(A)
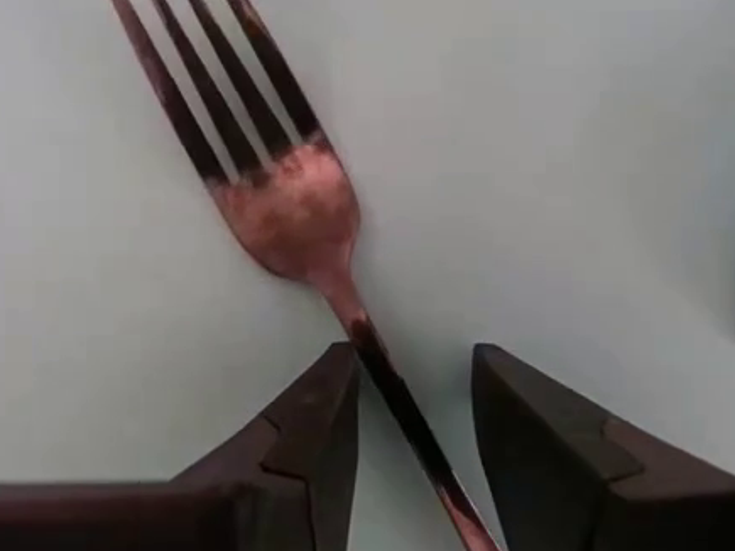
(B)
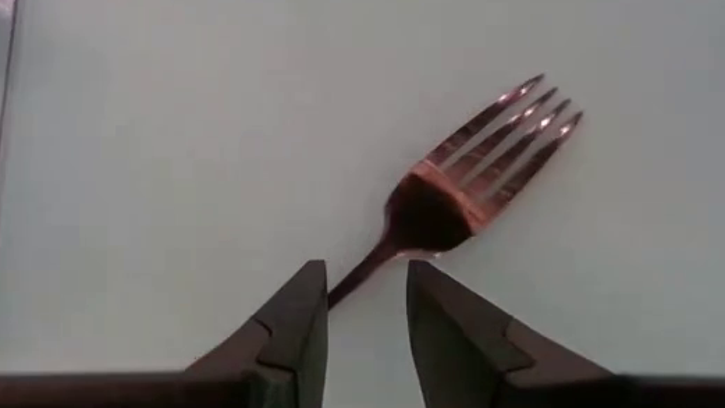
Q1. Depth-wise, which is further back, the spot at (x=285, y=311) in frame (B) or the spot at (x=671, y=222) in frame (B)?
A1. the spot at (x=671, y=222) in frame (B)

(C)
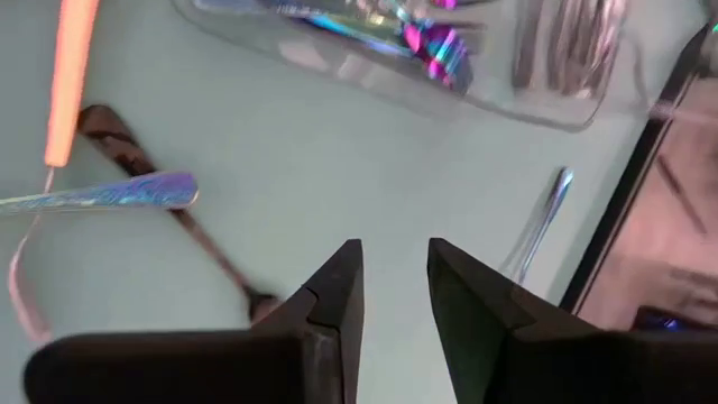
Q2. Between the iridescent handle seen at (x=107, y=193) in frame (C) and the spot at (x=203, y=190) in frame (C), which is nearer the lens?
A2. the iridescent handle seen at (x=107, y=193) in frame (C)

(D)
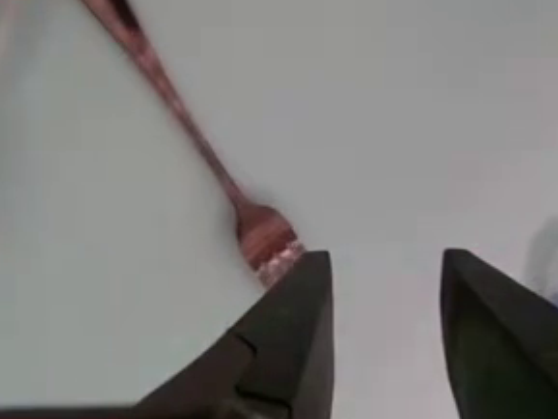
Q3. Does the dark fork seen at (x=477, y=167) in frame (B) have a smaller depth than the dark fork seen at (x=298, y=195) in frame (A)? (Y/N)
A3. N

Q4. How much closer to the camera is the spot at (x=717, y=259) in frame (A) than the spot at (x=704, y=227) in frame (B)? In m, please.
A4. 0.023 metres

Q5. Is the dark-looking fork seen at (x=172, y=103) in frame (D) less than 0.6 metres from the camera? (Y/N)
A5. Y

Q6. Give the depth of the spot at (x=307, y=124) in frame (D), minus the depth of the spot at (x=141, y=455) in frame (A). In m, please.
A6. 0.188 metres

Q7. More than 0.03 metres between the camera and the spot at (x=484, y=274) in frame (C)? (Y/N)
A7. Y

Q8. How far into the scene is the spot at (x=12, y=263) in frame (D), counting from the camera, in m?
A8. 0.263 metres

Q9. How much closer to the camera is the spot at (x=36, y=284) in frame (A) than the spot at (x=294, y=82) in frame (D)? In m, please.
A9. 0.177 metres

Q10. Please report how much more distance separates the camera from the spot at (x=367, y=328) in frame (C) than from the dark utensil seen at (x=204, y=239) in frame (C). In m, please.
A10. 0.069 metres

